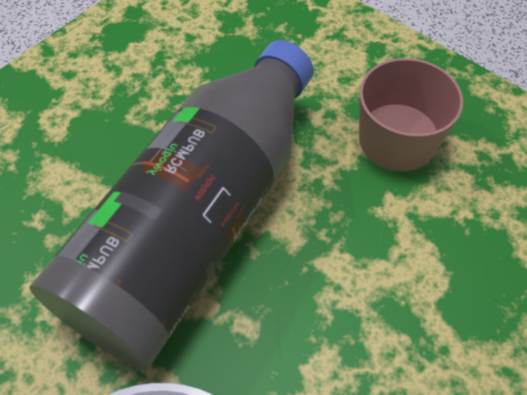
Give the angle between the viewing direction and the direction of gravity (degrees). 32 degrees
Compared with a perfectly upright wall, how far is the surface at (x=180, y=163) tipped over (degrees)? 89 degrees
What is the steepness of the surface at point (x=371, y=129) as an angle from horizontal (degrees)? 83 degrees
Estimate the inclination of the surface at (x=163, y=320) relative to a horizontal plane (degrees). 71 degrees
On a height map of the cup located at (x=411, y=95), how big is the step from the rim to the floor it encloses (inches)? 1.2 inches
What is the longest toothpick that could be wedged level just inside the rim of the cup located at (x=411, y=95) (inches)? 2.0 inches
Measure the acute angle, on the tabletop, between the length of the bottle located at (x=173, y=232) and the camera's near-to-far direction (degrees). 30 degrees
